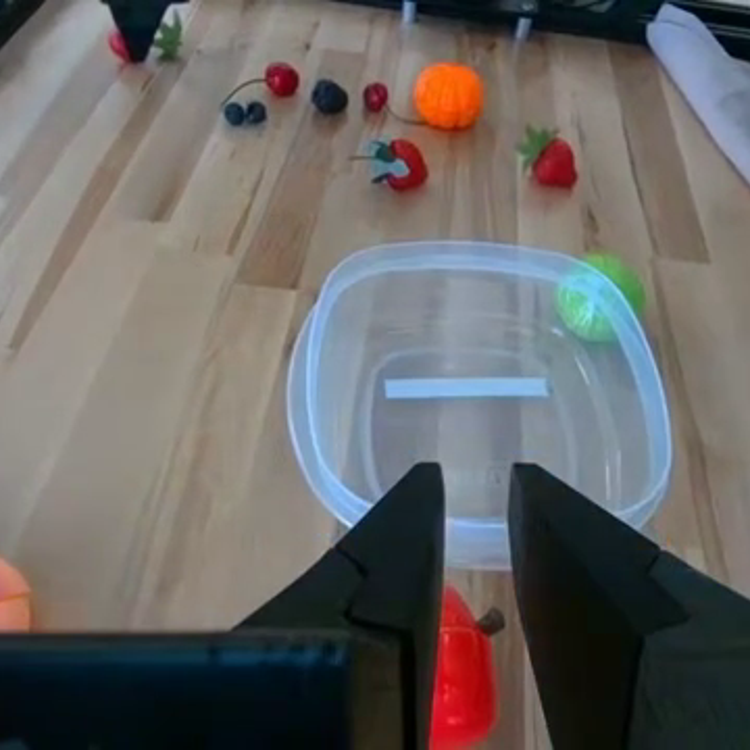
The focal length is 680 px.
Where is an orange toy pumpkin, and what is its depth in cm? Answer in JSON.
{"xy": [446, 94], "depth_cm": 49.1}
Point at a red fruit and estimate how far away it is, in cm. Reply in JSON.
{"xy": [548, 155], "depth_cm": 46.8}
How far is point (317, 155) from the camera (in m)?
0.473
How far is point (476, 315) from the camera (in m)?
0.392
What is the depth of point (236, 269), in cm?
39.8
